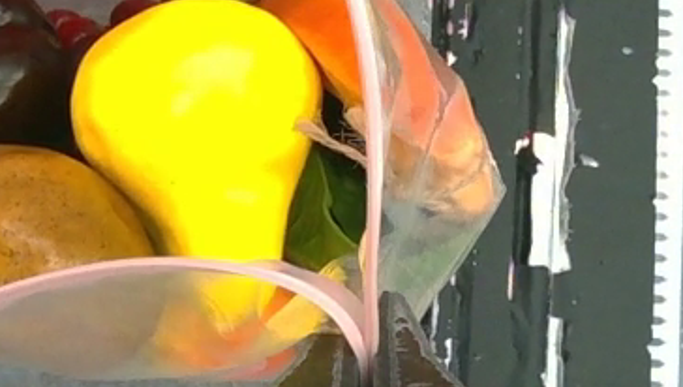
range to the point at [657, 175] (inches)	16.5
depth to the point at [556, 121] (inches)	16.7
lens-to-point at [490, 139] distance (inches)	16.8
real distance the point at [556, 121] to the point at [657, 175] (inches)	2.4
